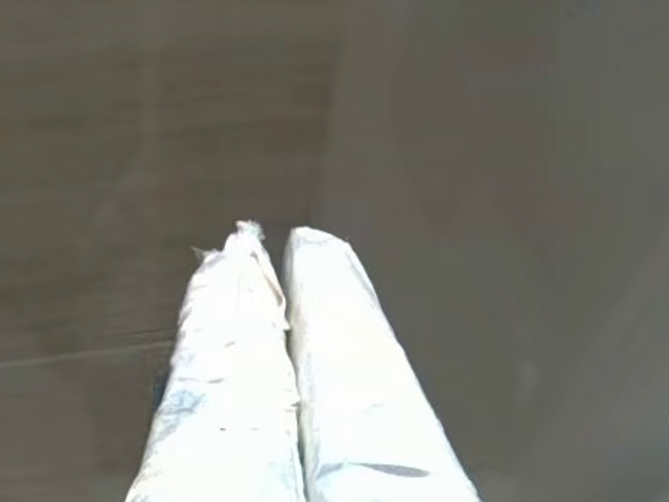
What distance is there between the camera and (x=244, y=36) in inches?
15.11

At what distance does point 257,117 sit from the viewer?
421 millimetres

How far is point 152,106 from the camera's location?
1.309 ft

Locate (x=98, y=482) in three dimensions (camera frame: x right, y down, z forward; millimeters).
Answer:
(-174, 170, 662)

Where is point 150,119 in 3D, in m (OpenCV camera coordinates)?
(-0.081, -0.057, 0.404)

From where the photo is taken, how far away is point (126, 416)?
0.597m

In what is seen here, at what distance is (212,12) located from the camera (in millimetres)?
371

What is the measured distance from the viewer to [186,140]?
42.1 centimetres

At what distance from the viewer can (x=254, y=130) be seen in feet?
1.401

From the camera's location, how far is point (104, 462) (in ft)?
2.085

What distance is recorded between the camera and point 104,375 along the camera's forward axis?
0.552m

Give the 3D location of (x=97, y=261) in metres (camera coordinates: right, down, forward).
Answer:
(-0.122, 0.005, 0.469)
